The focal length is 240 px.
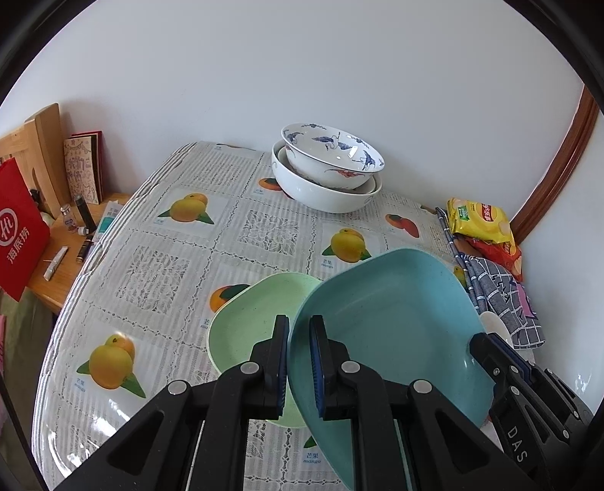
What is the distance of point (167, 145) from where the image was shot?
0.464 metres

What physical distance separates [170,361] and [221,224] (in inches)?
7.66

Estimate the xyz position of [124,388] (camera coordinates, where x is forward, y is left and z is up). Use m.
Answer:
(0.145, 0.172, -0.133)

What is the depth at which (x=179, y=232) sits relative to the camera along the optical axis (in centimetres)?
28.6

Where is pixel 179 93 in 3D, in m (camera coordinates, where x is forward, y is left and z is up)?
(0.381, 0.262, 0.338)

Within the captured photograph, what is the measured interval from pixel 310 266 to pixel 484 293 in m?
0.329

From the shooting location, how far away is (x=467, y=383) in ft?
0.388

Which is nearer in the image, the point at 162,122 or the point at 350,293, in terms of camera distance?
the point at 350,293

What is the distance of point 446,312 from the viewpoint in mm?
148

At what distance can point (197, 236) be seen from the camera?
290 millimetres

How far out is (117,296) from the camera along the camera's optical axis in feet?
0.667

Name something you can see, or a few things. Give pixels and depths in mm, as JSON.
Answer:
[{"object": "blue plate", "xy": [389, 322], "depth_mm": 141}, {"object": "tabletop", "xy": [179, 264], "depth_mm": 256}, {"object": "green plate", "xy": [248, 325], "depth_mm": 225}]

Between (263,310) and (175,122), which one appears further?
(175,122)

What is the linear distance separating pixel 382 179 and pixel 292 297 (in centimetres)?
39.4

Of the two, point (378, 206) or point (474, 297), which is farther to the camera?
point (378, 206)

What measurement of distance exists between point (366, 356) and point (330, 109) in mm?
449

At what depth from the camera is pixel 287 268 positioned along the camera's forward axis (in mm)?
296

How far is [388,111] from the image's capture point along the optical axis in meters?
0.406
